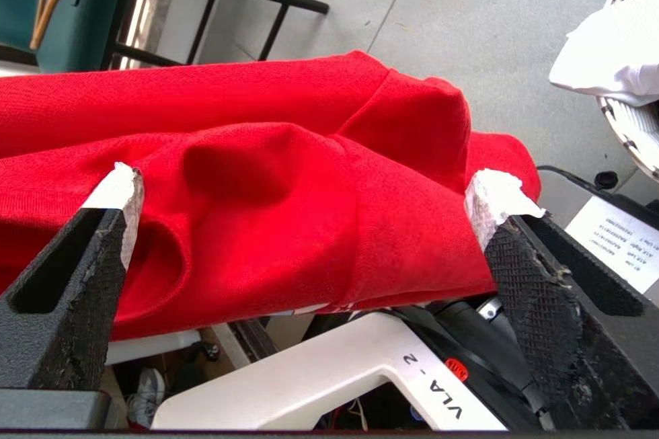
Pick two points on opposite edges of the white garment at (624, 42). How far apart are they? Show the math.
Physical size ~ 10.0 cm
Edges: (624, 1), (624, 102)
Size in the image = 102 - 1 = 101 px
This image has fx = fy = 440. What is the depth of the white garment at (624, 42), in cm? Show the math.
Distance = focal length * physical size / size in the image = 440 * 10.0 / 101 = 43.6 cm
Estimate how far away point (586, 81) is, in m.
0.44
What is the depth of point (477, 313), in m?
0.47
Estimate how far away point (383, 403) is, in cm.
39.8
